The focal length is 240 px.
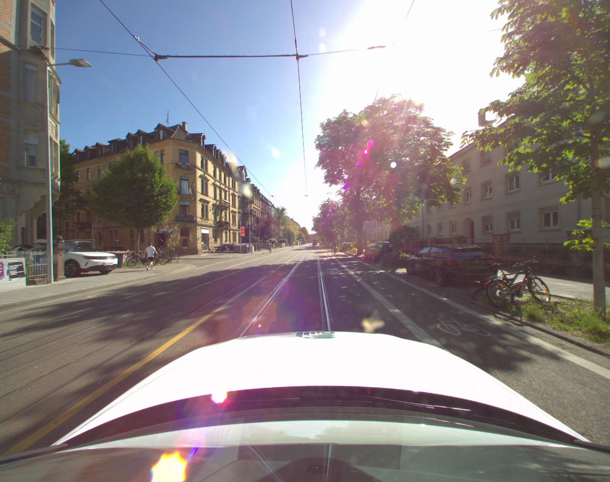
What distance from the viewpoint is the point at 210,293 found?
736 cm

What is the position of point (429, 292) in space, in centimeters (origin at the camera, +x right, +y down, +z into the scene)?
(380, 155, 717)

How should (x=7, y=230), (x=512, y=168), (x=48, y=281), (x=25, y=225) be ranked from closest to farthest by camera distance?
(x=512, y=168), (x=48, y=281), (x=7, y=230), (x=25, y=225)

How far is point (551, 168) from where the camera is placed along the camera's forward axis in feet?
15.4

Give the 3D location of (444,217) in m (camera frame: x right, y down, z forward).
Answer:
(16.43, -2.68, 27.62)

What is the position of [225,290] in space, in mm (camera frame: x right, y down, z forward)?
(-2583, 1586, 7840)

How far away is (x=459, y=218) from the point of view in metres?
24.6

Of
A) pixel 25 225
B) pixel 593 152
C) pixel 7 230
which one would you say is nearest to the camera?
pixel 593 152

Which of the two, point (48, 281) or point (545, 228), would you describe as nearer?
point (48, 281)

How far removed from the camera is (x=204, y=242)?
3744 centimetres

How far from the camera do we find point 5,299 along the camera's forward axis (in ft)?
23.3

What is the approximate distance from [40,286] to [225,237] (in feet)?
122

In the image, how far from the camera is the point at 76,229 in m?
40.6

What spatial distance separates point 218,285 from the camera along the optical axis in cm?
873

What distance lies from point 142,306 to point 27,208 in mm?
15036

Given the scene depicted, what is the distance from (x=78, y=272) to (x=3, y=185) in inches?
284

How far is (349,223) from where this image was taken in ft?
87.5

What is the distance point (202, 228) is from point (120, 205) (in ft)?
61.0

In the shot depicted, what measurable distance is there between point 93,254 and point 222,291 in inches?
357

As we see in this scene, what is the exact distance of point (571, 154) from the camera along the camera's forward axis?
14.8ft

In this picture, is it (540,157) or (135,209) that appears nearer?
(540,157)

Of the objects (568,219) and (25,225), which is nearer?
(568,219)

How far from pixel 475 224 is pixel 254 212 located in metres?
46.9
